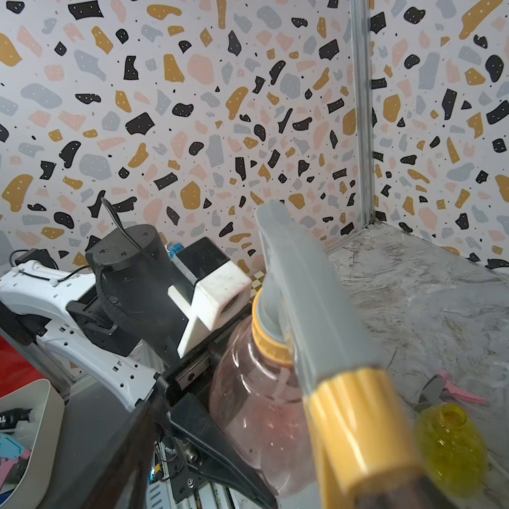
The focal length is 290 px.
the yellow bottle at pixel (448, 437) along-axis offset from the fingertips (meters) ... 0.16
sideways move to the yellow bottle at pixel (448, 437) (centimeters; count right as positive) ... +25
